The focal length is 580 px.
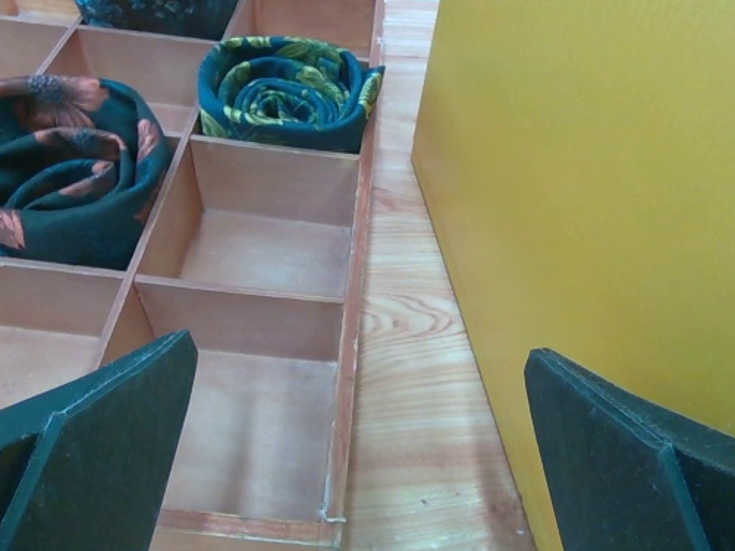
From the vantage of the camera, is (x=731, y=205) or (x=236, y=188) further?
(x=236, y=188)

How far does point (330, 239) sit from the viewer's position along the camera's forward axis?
0.981 feet

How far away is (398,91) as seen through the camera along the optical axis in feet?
1.29

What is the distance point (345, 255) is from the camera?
29.4 centimetres

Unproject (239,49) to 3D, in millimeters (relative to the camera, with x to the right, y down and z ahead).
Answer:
(-69, -122, 307)

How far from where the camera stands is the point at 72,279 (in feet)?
0.71

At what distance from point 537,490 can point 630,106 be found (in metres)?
0.14

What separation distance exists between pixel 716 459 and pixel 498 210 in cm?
15.6

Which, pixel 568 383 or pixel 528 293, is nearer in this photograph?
pixel 568 383

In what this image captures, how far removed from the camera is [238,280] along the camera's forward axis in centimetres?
27.7

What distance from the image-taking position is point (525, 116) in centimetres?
19.7

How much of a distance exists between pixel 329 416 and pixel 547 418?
0.403 feet

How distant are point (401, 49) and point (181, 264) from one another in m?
0.25

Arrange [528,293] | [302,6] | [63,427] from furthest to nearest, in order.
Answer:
[302,6] > [528,293] > [63,427]

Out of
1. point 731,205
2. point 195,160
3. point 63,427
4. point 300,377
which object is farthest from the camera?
point 195,160

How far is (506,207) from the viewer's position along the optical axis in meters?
0.22

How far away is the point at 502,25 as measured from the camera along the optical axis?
0.689 ft

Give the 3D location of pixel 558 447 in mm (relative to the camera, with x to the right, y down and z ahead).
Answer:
(42, 38, 125)

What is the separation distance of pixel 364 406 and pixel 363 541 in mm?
55

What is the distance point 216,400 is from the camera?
0.24m

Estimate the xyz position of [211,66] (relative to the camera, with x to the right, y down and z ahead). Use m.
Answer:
(-0.079, -0.107, 0.291)

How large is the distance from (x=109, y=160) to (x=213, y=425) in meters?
0.12

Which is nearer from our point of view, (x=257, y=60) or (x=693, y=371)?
(x=693, y=371)
